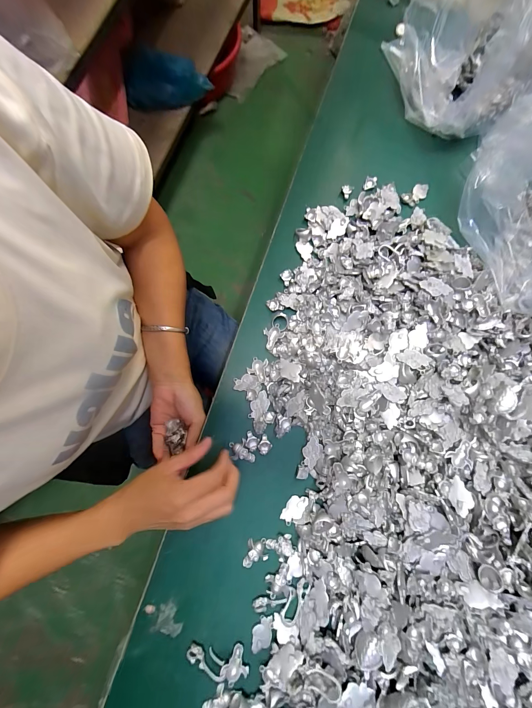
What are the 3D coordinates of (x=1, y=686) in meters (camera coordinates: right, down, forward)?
(-0.859, 1.082, 0.917)

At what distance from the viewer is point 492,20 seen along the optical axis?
0.451m

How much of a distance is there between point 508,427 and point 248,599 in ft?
1.158

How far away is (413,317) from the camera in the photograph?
1.200 feet

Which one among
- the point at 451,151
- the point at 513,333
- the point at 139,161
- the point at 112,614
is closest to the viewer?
the point at 139,161

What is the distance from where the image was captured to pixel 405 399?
13.30 inches

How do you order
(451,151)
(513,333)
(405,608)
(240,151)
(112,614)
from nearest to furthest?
(405,608) < (513,333) < (451,151) < (112,614) < (240,151)

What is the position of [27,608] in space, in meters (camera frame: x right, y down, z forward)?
(-0.811, 0.868, 0.962)

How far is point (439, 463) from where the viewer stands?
0.323 m

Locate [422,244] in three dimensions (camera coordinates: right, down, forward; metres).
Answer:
(0.211, -0.148, 0.381)

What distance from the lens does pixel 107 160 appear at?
0.744 feet

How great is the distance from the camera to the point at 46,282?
0.193 meters

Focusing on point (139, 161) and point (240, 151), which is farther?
point (240, 151)

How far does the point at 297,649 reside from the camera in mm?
308

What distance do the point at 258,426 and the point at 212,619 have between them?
22.1 centimetres

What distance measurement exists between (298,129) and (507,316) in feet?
4.445

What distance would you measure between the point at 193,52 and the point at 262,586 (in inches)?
65.99

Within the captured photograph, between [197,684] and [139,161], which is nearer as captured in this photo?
[139,161]

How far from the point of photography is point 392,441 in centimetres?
33.0

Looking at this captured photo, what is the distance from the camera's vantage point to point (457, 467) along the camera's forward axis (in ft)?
1.031

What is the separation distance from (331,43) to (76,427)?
1811 millimetres

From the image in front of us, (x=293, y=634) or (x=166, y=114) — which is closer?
(x=293, y=634)

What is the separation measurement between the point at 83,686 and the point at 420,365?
143.5 cm
